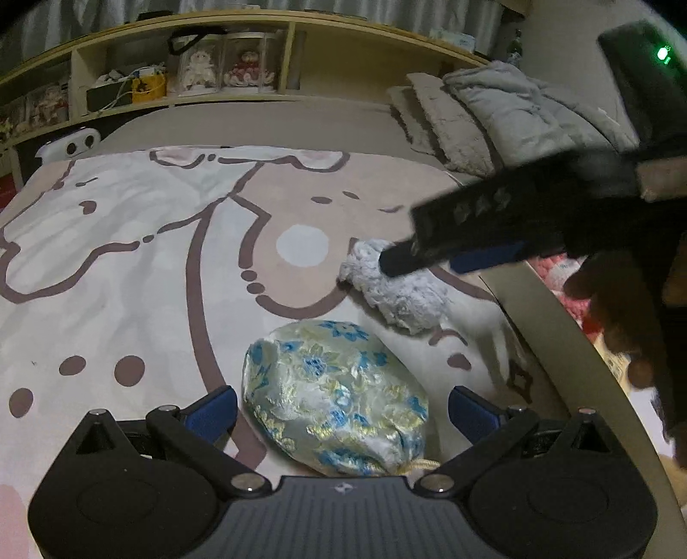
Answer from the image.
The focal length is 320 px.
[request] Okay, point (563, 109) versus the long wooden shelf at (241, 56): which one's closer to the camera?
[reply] point (563, 109)
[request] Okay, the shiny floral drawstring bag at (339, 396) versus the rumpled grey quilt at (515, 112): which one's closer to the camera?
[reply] the shiny floral drawstring bag
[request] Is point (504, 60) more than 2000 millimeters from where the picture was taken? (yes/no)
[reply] no
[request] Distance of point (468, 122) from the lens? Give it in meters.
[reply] 0.614 meters
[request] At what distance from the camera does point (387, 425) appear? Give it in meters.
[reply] 0.128 meters
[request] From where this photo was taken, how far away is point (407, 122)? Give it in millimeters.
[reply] 750 millimeters
